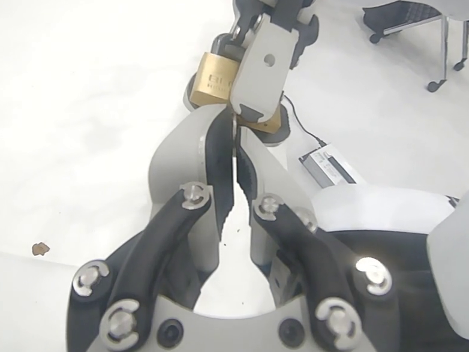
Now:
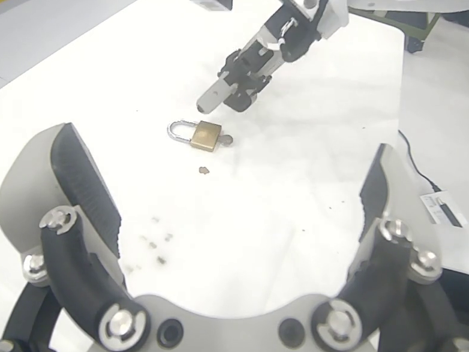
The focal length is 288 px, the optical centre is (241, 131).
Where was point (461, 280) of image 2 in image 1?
[361, 236]
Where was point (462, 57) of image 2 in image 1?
[325, 12]
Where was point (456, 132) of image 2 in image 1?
[330, 85]
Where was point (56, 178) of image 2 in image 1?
moved
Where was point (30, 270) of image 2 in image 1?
on the gripper
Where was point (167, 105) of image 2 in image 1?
out of view
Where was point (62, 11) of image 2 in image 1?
out of view
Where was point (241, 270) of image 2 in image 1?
out of view
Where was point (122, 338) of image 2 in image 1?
on the gripper
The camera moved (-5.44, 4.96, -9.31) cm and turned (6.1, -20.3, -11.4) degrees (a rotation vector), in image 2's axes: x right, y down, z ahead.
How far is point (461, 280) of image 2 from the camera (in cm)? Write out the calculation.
Same point in image 1: (361, 236)
Lens distortion: too large to triangulate
Depth by eye ~ 57.3 cm
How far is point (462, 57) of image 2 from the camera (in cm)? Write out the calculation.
Same point in image 1: (325, 12)
Lens distortion: too large to triangulate
Depth by eye ~ 185.1 cm
